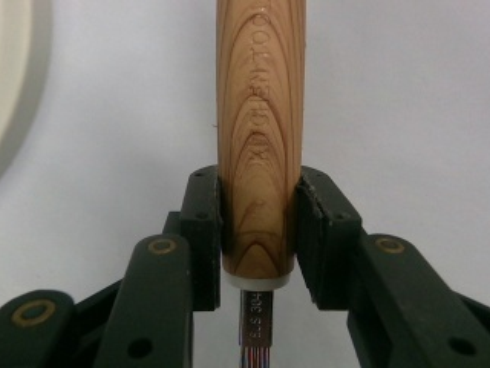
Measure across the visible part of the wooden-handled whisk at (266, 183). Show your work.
Real size ≈ 2.0 cm
Edge pixels: (222, 183), (296, 183)
Size in the image = 296 - 222 = 74 px
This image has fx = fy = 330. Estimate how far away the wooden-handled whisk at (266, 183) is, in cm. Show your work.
Depth = focal length * real size / size in the image = 330 * 2.0 / 74 = 8.9 cm
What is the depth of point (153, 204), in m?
0.138
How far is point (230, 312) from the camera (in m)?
0.139
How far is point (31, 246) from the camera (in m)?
0.140
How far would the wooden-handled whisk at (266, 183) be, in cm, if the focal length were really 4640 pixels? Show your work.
Depth = focal length * real size / size in the image = 4640 * 2.0 / 74 = 125.4 cm
